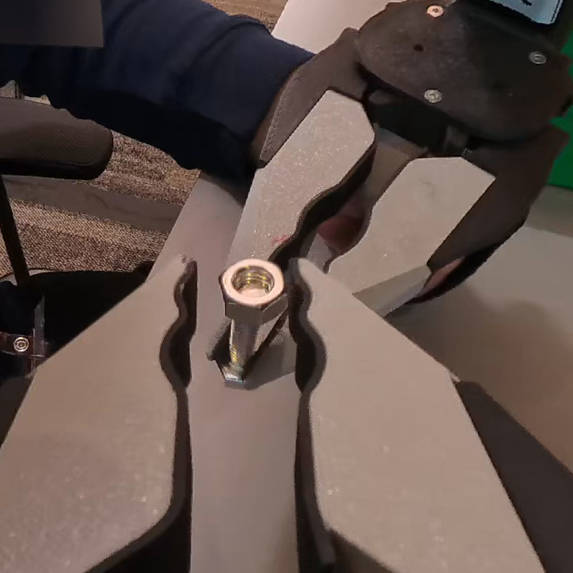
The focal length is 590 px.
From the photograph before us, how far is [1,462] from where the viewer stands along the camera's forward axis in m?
0.075

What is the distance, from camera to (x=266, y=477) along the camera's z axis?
0.765ft

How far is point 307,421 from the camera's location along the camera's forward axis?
0.089 m

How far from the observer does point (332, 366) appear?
98 mm

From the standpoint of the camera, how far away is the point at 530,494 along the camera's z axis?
0.077 meters

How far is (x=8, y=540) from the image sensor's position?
0.214ft
